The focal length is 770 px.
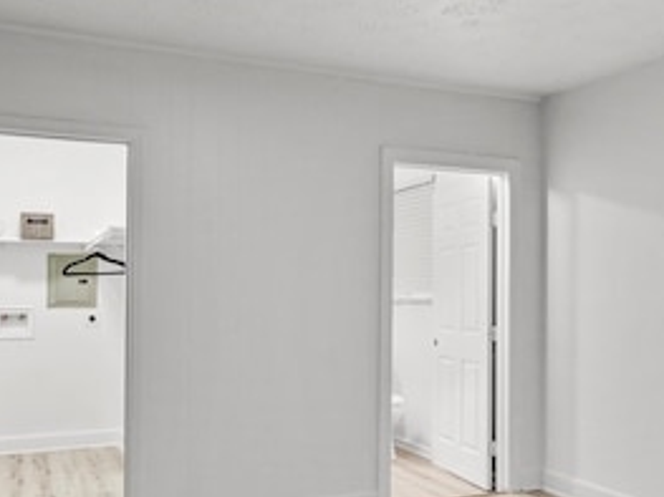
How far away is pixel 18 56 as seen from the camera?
374 cm

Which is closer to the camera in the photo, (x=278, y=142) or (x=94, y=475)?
(x=278, y=142)

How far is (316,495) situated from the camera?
426cm

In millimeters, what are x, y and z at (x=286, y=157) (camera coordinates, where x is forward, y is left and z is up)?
(4280, 249, 498)

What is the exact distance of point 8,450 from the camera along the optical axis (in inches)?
235

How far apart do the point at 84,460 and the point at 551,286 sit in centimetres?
366

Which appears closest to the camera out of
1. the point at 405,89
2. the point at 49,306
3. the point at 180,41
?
the point at 180,41

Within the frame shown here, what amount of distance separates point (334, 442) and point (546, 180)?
2.14 meters

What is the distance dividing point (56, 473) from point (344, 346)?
2.47m

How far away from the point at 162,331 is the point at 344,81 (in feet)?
5.72

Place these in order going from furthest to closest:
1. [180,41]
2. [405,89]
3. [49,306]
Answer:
[49,306] > [405,89] > [180,41]

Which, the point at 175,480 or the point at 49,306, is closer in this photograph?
the point at 175,480

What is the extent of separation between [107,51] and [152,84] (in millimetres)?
267

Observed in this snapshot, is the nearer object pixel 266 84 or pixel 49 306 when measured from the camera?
pixel 266 84

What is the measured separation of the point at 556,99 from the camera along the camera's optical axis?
16.0 feet

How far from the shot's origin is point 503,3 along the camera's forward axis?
11.2 ft

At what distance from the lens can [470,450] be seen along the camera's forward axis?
16.8 ft

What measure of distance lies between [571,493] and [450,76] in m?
2.59

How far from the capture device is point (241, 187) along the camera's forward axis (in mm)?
4160

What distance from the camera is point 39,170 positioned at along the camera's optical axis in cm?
617

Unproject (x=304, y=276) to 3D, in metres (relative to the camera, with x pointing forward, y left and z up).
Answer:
(4.29, 0.15, -0.16)

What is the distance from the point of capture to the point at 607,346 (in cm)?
439

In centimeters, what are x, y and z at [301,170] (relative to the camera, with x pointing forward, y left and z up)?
(432, 17, 43)
